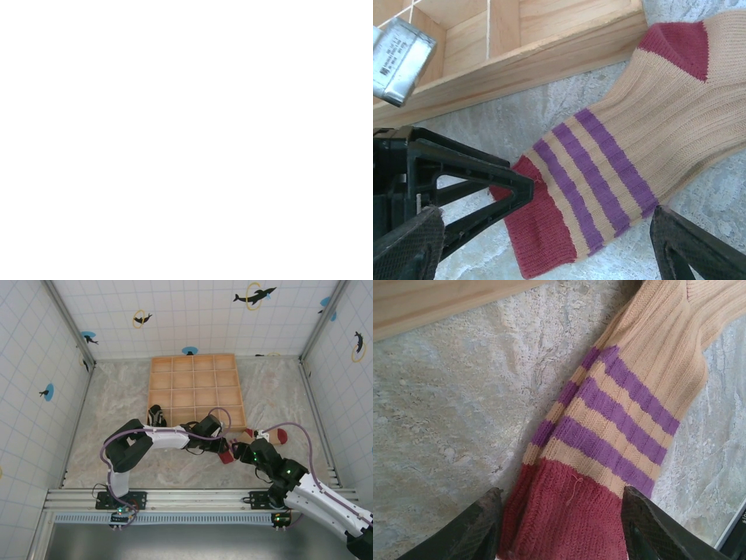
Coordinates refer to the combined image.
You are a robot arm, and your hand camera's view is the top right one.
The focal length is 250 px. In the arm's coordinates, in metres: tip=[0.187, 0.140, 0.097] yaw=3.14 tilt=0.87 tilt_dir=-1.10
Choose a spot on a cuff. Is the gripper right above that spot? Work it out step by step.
Cuff: at (545, 231)
Going straight down, the gripper lands at: (607, 213)
Error right in the picture ≈ -0.046 m
Error up in the picture ≈ -0.013 m
Picture right, in the arm's axes = (cos(yaw), sin(yaw)) = (cos(3.14), sin(3.14)) = (-1.000, 0.002)
Picture up, in the arm's axes = (-sin(yaw), cos(yaw)) = (-0.002, -1.000)
Move = error right × picture right + error up × picture up = -0.046 × (-1.000, 0.002) + (-0.013) × (-0.002, -1.000) = (0.046, 0.013) m
Target = tip + move = (0.187, 0.140) + (0.046, 0.013) = (0.233, 0.153) m
Distance to move = √(0.046² + 0.013²) = 0.048 m
Lined up (within 0.02 m)? 0.048 ≥ 0.02, so no
